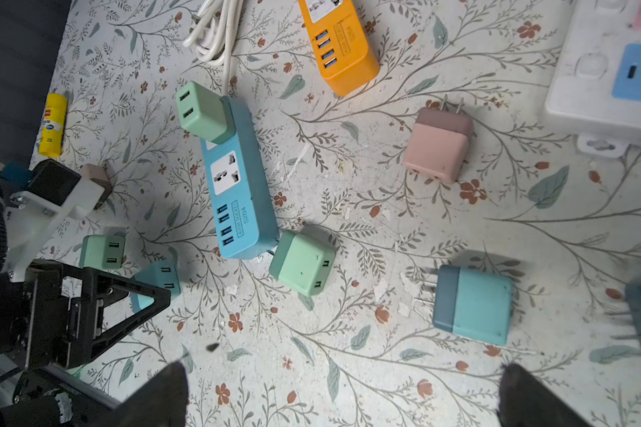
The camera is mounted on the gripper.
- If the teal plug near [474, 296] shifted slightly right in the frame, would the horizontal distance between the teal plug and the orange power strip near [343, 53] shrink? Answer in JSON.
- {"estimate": "no"}
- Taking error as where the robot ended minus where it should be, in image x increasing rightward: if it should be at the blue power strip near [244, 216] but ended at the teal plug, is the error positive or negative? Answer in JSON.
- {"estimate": "positive"}
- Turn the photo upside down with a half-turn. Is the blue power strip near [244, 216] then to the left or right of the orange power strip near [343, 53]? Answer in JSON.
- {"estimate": "right"}
